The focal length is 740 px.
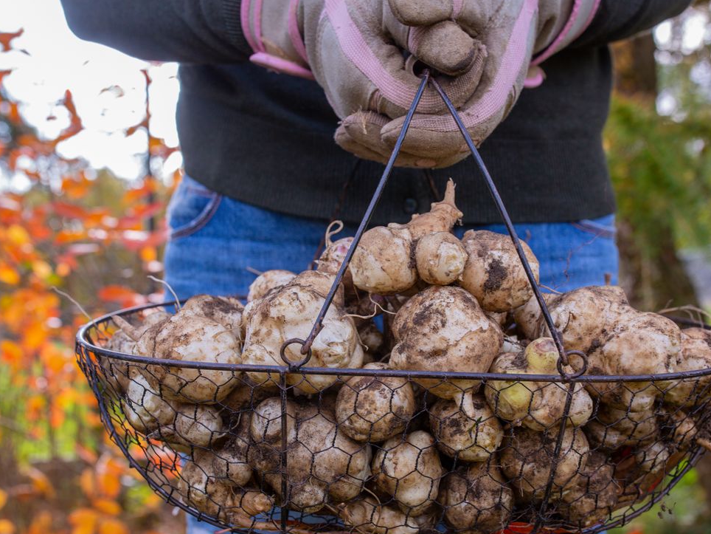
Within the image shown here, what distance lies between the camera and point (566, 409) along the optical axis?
2.56ft

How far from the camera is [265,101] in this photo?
1.34 metres

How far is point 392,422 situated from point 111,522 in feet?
7.30

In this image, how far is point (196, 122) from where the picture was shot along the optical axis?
143 centimetres

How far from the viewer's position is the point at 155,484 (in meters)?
0.97

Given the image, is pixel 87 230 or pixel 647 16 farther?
pixel 87 230

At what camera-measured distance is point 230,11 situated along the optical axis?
1.11 m

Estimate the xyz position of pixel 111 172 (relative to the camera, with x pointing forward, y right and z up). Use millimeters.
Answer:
(2942, -973, 376)

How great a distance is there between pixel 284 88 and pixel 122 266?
2.10m

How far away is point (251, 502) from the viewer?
89 centimetres

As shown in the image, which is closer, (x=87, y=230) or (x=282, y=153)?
(x=282, y=153)

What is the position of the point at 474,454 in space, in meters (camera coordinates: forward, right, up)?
(0.89, 0.14, -0.23)

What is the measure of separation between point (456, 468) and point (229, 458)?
0.94ft

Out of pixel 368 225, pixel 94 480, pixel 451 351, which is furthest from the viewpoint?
pixel 94 480

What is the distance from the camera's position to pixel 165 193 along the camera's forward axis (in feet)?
9.98

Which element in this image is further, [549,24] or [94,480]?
[94,480]

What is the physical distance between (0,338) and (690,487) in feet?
11.5

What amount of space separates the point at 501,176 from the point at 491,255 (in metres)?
0.38

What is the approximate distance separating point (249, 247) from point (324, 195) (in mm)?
172

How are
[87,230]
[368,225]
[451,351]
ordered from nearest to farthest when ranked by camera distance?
[451,351], [368,225], [87,230]

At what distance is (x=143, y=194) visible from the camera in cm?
230

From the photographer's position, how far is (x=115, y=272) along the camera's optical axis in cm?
305

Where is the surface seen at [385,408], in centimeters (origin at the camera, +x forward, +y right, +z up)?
(87, 4, -17)
